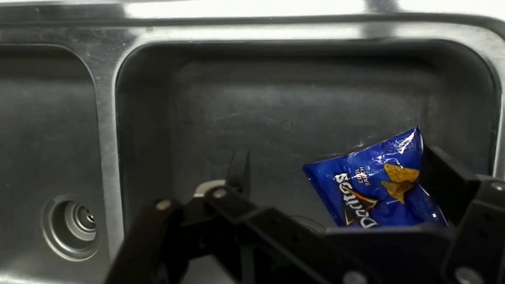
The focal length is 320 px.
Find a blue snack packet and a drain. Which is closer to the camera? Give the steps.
Blue snack packet: pixel (365, 181), depth ≈ 37.6 cm
Drain: pixel (68, 217), depth ≈ 55.4 cm
Depths: 37.6 < 55.4
Closer to the camera: blue snack packet
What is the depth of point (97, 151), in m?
0.498
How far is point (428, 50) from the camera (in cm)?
28.9
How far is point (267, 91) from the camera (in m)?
0.422
